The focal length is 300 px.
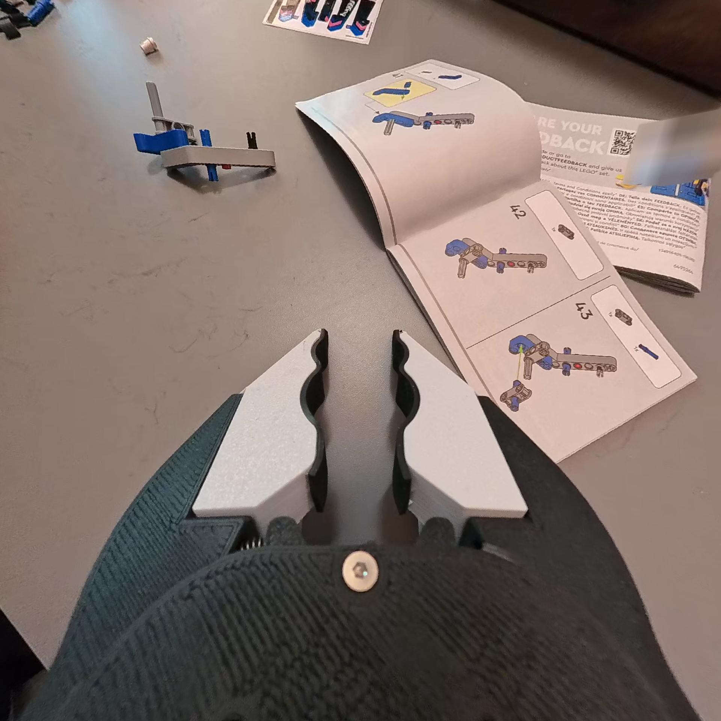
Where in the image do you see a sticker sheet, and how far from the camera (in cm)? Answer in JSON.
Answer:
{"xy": [323, 15], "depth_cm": 22.2}

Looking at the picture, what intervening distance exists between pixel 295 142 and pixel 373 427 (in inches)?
7.14

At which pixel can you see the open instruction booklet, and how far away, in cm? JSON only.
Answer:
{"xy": [507, 273], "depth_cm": 16.1}

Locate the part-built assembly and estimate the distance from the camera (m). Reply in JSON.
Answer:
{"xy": [210, 152], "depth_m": 0.164}

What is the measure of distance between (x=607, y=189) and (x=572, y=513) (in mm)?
201

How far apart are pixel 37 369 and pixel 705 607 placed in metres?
0.318

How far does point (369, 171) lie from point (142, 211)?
5.20 inches

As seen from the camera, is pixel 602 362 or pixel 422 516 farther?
pixel 602 362

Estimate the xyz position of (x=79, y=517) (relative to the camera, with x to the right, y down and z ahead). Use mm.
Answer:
(-121, 68, 131)

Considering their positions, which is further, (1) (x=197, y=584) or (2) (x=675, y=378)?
(2) (x=675, y=378)

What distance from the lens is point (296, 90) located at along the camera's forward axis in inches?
7.94

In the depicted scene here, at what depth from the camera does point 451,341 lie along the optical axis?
15.3cm

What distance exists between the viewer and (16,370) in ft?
0.484

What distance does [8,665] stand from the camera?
11.7cm

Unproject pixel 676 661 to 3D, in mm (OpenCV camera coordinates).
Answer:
(125, 120, 120)

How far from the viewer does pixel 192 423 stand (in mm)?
142

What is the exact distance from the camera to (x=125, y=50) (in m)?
0.209

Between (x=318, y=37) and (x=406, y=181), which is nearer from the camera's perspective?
(x=406, y=181)

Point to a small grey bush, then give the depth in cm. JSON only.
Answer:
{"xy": [148, 46], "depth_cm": 20.4}

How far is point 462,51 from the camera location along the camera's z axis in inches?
8.45

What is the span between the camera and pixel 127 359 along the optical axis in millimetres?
150
